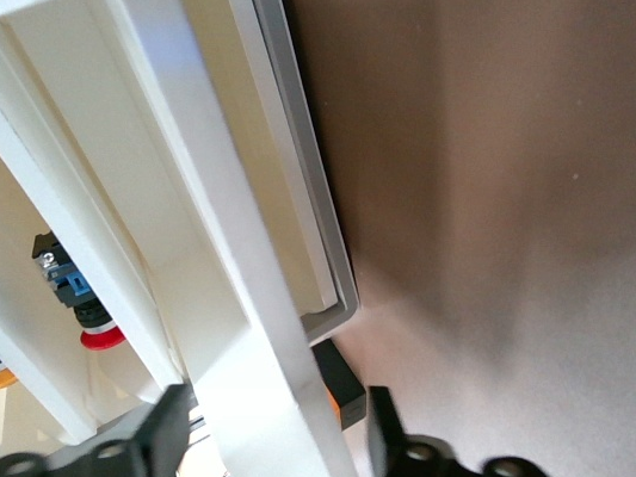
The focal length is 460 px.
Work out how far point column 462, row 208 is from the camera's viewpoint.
0.191 metres.

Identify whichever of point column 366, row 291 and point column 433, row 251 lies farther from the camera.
Point column 366, row 291.

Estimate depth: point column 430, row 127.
0.188 metres.

